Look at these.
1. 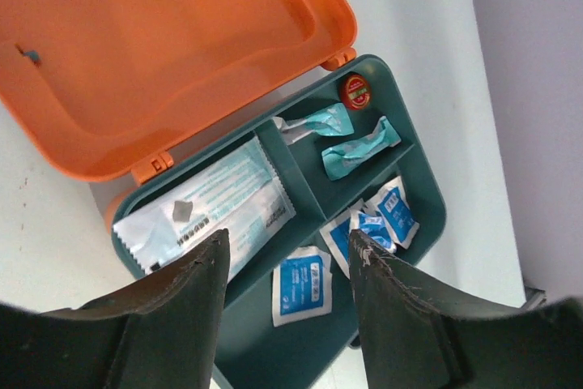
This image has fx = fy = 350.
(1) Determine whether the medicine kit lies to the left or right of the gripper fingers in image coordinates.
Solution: Left
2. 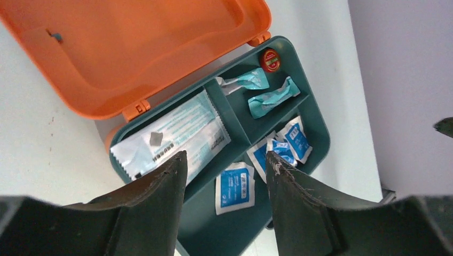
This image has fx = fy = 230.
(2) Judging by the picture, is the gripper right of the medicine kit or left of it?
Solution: Right
